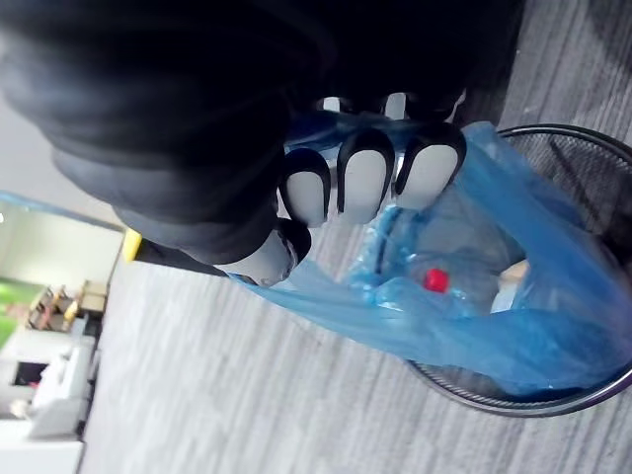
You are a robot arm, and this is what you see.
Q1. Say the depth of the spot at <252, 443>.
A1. 0.846m.

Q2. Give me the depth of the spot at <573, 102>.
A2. 0.427m.

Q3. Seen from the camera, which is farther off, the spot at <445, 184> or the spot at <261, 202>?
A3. The spot at <445, 184>.

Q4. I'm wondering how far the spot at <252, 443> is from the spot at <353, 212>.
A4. 0.950m.

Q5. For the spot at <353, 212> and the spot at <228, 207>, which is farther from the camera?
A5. The spot at <353, 212>.

